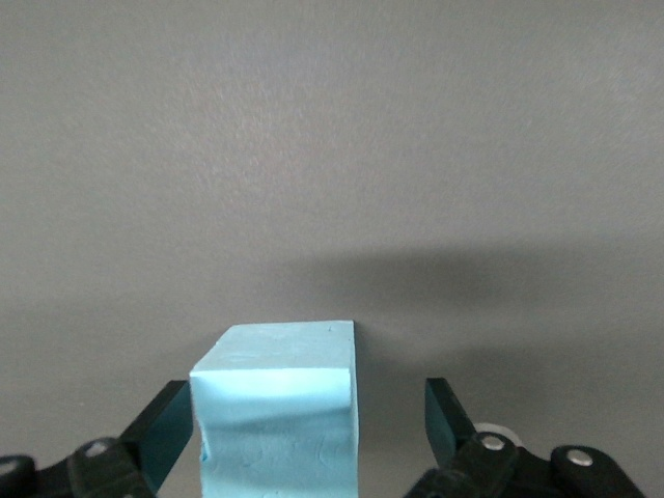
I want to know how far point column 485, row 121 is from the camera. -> 7.4 inches
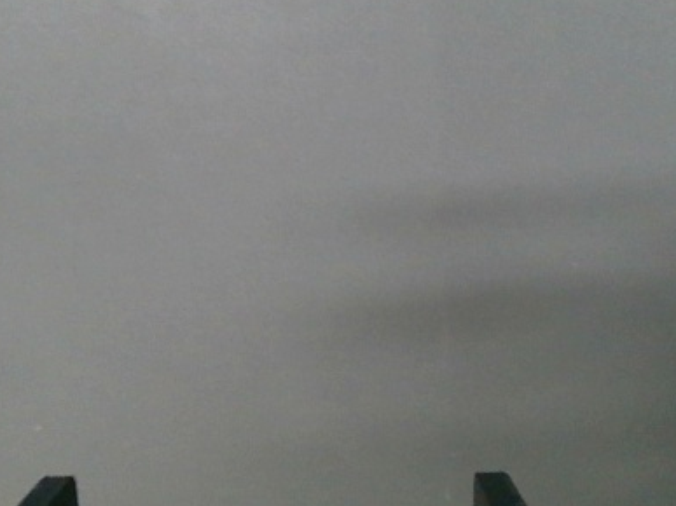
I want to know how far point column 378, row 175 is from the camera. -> 21.7 inches
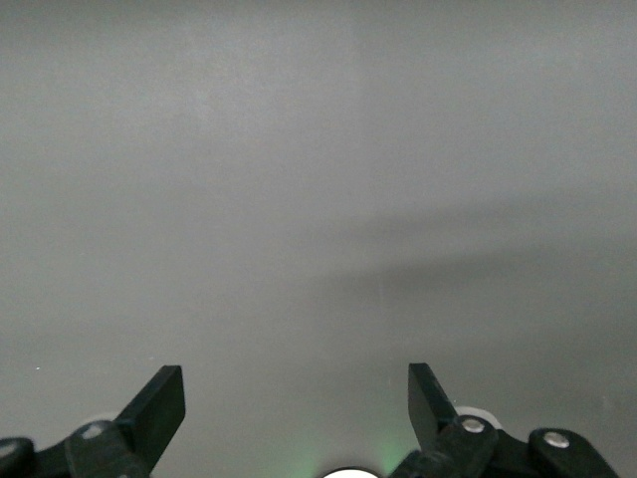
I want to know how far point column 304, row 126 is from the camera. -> 20.7 inches
